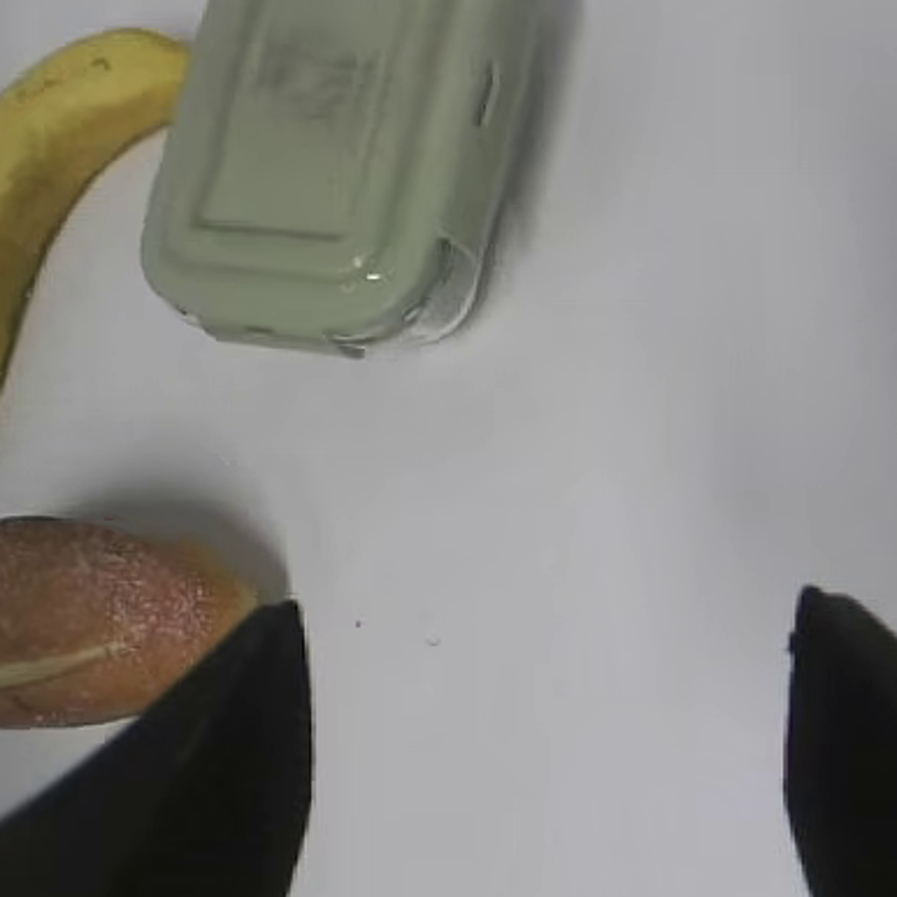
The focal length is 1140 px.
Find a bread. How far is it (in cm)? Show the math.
Pixel: (66, 619)
Opposite edges: (85, 521), (85, 726)
Span in the image = 726 - 521 = 205 px
Physical span ≈ 5.9 cm
Distance = focal length × physical span / span in the image = 1140 × 5.9 / 205 = 32.8 cm
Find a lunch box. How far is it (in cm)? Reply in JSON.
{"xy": [345, 122], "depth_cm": 31.6}
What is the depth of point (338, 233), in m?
0.308
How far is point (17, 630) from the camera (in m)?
0.322
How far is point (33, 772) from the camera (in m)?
0.382
